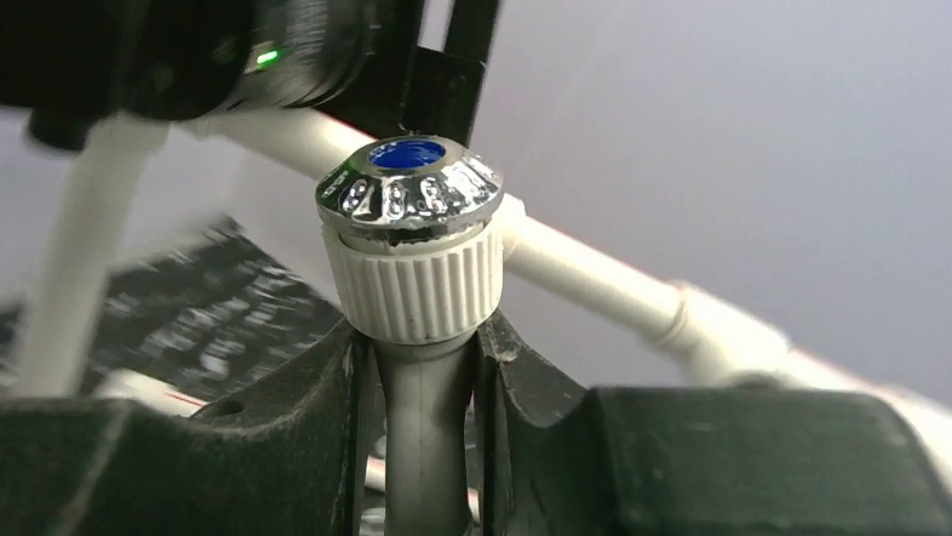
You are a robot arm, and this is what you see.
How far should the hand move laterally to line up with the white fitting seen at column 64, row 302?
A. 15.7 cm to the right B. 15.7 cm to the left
B.

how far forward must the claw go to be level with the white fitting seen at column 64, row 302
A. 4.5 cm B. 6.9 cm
A.

